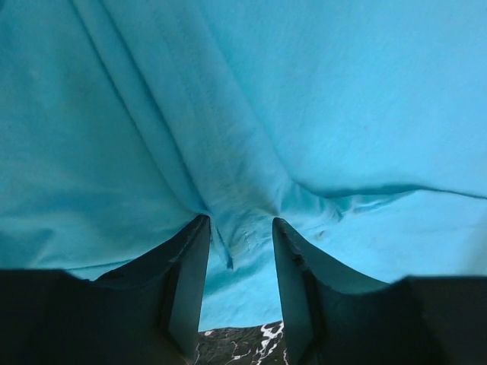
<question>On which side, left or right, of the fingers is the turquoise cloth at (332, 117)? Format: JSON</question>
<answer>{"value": "right"}</answer>
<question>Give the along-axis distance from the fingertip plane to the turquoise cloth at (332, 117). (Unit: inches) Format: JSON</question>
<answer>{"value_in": 1.8}</answer>
